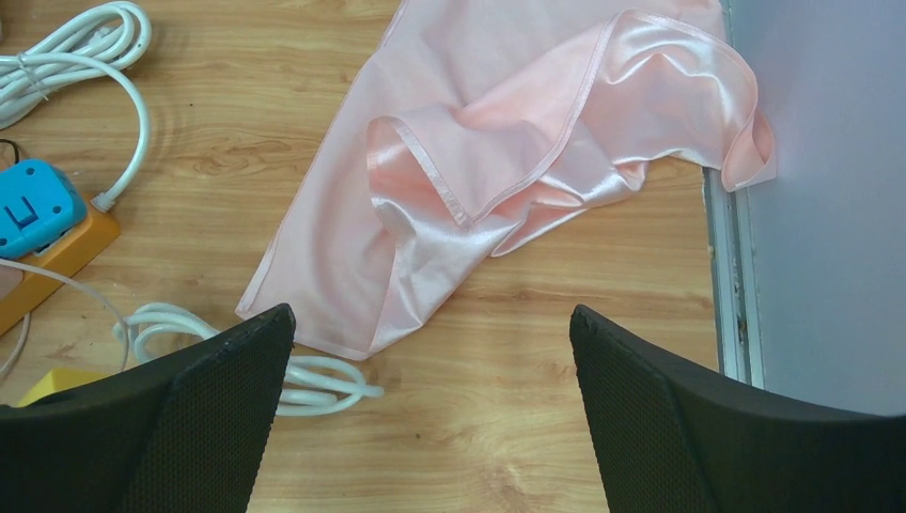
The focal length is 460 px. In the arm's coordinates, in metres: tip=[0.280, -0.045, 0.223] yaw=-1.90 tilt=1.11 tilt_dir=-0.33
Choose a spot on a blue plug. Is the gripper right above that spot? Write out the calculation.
Blue plug: at (32, 208)
Going straight down, the gripper lands at: (442, 344)
Offset right in the picture: about -0.294 m
Offset up in the picture: about 0.092 m
Picture right, in the arm's axes = (cos(yaw), sin(yaw)) = (cos(-1.90), sin(-1.90)) = (-0.323, -0.946)
Picture up, in the arm's axes = (-sin(yaw), cos(yaw)) = (0.946, -0.323)
Move = offset right * picture right + offset up * picture up = -0.294 * (-0.323, -0.946) + 0.092 * (0.946, -0.323) = (0.182, 0.248) m
Goal = tip + move = (0.280, -0.045) + (0.182, 0.248) = (0.462, 0.203) m
Distance to move = sqrt(0.182^2 + 0.248^2) = 0.308 m
Lined up (within 0.02 m)? 0.308 >= 0.02, so no
